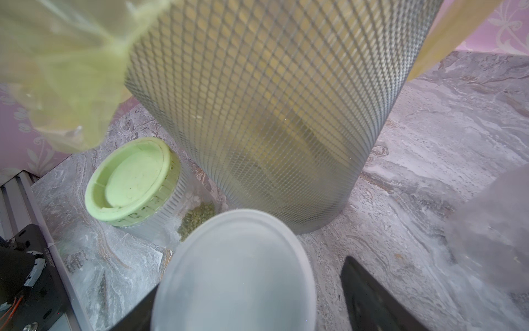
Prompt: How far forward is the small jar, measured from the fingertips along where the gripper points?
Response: 6.1 cm

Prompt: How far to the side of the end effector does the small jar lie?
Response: left: 9.8 cm

